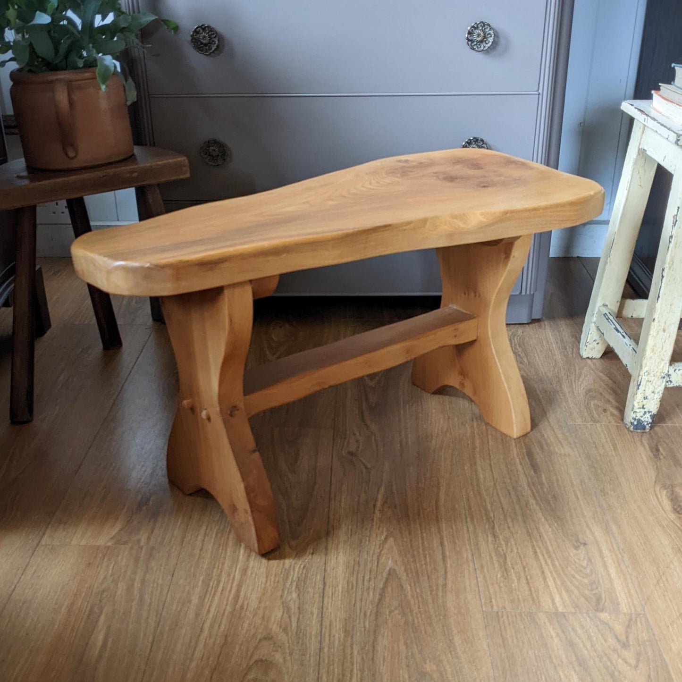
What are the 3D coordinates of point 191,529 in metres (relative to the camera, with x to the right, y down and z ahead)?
(-0.24, 0.30, 1.19)

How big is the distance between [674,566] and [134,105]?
147cm

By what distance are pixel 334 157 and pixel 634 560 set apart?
3.48ft

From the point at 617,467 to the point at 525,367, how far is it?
0.40m

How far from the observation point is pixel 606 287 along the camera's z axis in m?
1.65

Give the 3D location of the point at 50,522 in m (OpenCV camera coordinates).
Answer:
(-0.47, 0.29, 1.22)

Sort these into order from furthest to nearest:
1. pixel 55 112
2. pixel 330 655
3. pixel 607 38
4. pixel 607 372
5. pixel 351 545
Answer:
pixel 607 38
pixel 607 372
pixel 55 112
pixel 351 545
pixel 330 655

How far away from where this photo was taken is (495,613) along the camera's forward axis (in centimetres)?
102

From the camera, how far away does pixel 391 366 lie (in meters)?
1.30

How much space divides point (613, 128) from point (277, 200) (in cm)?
141

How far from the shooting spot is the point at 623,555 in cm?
112

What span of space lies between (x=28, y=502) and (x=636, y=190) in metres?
1.31

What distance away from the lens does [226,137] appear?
5.61 feet

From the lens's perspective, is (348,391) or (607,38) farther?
(607,38)

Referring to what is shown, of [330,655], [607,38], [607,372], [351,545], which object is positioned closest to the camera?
[330,655]

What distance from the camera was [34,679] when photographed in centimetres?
93

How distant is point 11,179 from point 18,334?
0.30 m

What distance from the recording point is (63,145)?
1400mm

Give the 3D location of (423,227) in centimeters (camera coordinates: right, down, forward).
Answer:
(12, -16, 104)

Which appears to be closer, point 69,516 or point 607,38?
point 69,516

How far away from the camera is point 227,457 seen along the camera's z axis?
1.11 m

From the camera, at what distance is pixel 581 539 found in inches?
45.6

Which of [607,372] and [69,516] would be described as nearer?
[69,516]
